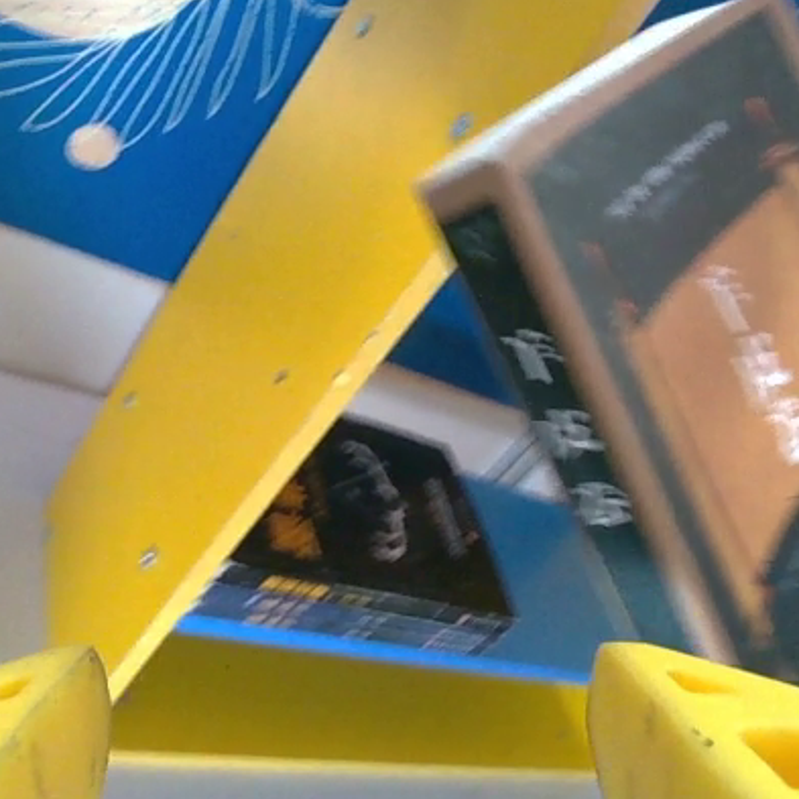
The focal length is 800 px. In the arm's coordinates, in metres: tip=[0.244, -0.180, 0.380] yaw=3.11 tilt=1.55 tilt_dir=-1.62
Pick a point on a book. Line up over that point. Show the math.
Book: at (369, 549)
Where the gripper would land: below the image
Error right in the image ≈ 0.133 m
Error up in the image ≈ 0.293 m
Image right, in the arm's axes = (cos(yaw), sin(yaw)) = (cos(3.11), sin(3.11)) = (-1.000, 0.032)
Image up, in the arm's axes = (-sin(yaw), cos(yaw)) = (-0.032, -1.000)
Move = error right · image right + error up · image up = 0.133 · (-1.000, 0.032) + 0.293 · (-0.032, -1.000) = (-0.142, -0.289) m
Target = tip + move = (0.244, -0.180) + (-0.142, -0.289) = (0.102, -0.469) m
Length of the move = √((-0.142)² + (-0.289)²) = 0.322 m
Lined up before moving (within 0.02 m)? 0.322 ≥ 0.02, so no
